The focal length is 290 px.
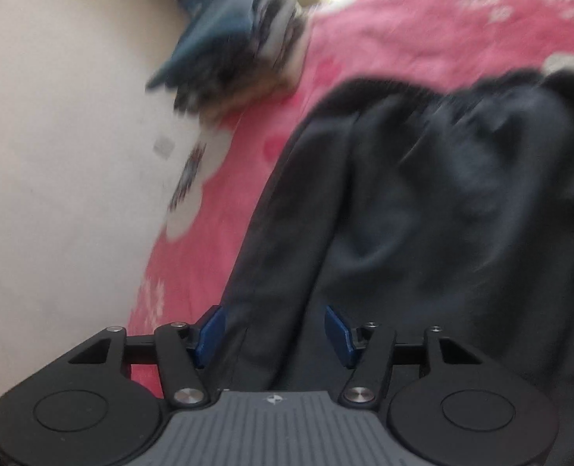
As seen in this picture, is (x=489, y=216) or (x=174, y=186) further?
(x=174, y=186)

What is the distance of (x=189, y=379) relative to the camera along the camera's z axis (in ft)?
0.20

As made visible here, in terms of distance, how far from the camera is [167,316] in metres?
0.32

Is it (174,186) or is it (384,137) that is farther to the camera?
(174,186)

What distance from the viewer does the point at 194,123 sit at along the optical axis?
1.29 m

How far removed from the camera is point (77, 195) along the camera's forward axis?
897mm

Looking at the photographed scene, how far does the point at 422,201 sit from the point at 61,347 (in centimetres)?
127.3

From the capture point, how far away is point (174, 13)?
3.509 feet

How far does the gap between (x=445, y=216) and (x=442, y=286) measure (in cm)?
4.8

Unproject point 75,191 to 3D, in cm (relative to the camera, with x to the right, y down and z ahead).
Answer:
(-82.0, -17.0, 88.9)

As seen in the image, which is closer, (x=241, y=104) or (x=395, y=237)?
(x=395, y=237)

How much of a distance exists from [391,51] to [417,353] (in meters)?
0.37

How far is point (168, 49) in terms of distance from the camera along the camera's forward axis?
1.10 meters

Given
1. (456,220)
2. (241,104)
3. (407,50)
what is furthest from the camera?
(241,104)

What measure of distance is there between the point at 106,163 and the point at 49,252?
16.91 inches

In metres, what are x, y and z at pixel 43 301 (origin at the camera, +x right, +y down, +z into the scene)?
(-0.924, 0.252, 0.773)

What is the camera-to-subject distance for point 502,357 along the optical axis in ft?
0.39

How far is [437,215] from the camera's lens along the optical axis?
18.1cm

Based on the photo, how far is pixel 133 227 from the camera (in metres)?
1.10

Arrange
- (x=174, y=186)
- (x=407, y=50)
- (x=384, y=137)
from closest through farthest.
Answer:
(x=384, y=137) → (x=407, y=50) → (x=174, y=186)

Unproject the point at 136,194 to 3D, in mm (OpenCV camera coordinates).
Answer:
(-646, -170, 1106)

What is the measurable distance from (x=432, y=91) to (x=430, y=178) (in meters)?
0.10

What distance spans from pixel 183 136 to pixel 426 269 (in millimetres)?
1322
